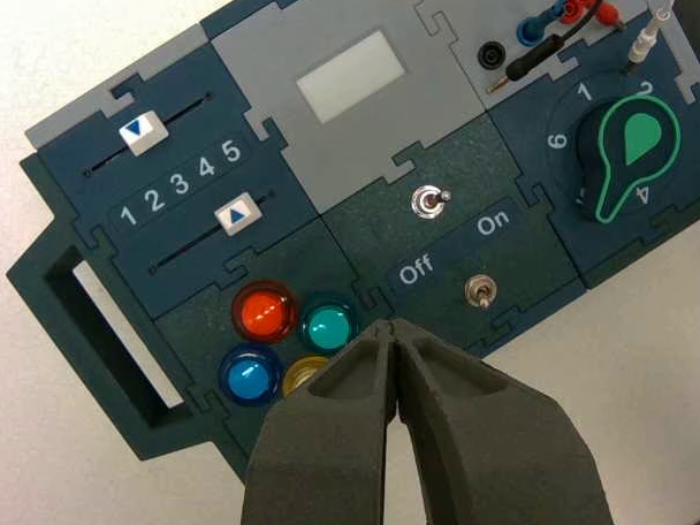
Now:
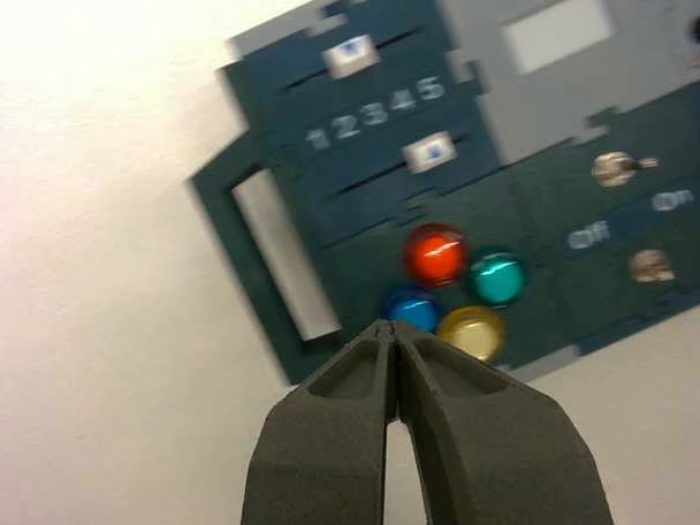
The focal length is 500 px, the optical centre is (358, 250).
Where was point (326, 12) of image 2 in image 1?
[113, 94]
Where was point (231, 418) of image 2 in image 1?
[130, 489]
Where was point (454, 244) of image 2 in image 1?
[281, 299]
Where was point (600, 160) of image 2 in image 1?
[413, 195]
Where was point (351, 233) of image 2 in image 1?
[177, 302]
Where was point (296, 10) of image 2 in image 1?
[85, 96]
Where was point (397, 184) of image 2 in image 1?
[215, 248]
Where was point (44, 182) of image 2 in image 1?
out of view
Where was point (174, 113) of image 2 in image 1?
[23, 196]
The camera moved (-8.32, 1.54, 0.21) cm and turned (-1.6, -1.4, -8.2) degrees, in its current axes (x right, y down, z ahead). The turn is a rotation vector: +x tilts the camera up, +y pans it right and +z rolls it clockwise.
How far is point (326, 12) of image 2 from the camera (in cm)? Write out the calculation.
In image 1: (113, 94)
Lens distortion: small
Corrected for the turn = (113, 94) rotated by (1.6, 1.4, 8.2) degrees = (151, 48)
Shift in x = 151 - 326 = -175 px
Pixels from centre = 151 - 358 = -207 px
Depth = (focal length · move right - pixels from centre · move ahead) / shift = (500 · (-8.32) - (-207) · 0.21) / (-175) = (-4160 - (-43.47)) / (-175) = -4116.53 / (-175) = 23.5 cm
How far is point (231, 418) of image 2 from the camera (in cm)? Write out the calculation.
In image 1: (130, 489)
Lens distortion: small
Corrected for the turn = (130, 489) rotated by (1.6, 1.4, 8.2) degrees = (117, 436)
Shift in x = 117 - 231 = -114 px
Pixels from centre = 117 - 358 = -241 px
Depth = (focal length · move right - pixels from centre · move ahead) / shift = (500 · (-8.32) - (-241) · 0.21) / (-114) = (-4160 - (-50.61)) / (-114) = -4109.39 / (-114) = 36.0 cm
